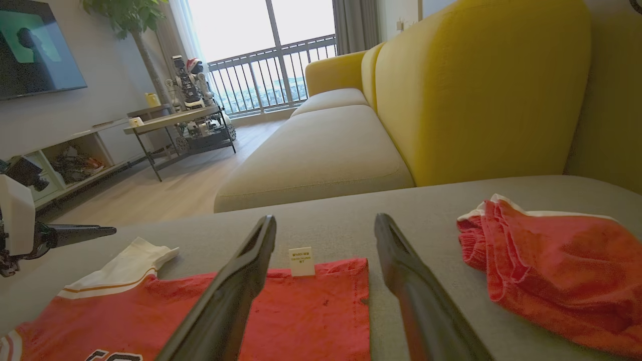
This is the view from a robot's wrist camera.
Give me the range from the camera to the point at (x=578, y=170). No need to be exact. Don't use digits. Fifty-one centimetres
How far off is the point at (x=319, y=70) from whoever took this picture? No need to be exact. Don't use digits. Two hundred seventy-two centimetres
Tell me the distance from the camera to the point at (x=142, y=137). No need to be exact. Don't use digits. Two hundred sixty-one centimetres
